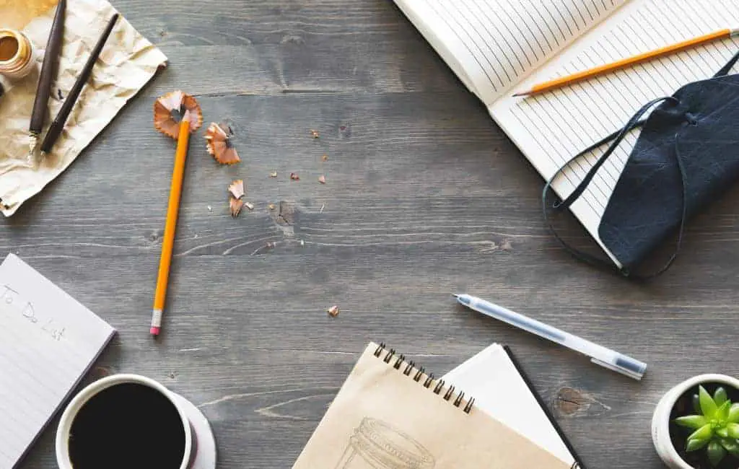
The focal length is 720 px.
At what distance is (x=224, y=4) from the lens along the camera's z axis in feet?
2.69

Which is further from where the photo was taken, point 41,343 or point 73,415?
point 41,343

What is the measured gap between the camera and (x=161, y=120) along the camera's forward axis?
0.80 metres

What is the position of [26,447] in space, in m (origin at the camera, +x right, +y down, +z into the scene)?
(-0.36, 0.22, 0.75)

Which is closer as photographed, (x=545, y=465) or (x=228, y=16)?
(x=545, y=465)

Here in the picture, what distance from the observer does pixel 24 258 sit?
2.62ft

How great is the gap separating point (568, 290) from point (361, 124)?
287 millimetres

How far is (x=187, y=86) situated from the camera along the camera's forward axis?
812 mm

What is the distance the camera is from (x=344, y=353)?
77 centimetres

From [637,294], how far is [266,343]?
15.6 inches

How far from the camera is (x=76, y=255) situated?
0.80 meters

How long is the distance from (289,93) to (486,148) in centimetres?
23

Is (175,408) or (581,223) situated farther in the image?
(581,223)

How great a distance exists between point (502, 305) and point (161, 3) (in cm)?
51

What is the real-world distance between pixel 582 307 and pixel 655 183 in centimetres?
15

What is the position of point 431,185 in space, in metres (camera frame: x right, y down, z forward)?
(0.07, -0.05, 0.78)

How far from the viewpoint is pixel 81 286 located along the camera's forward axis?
79 centimetres

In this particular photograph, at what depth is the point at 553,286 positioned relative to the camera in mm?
765

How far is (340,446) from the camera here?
693mm

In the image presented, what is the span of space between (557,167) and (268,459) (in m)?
0.43

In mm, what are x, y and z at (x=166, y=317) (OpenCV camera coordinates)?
(-220, 90, 778)
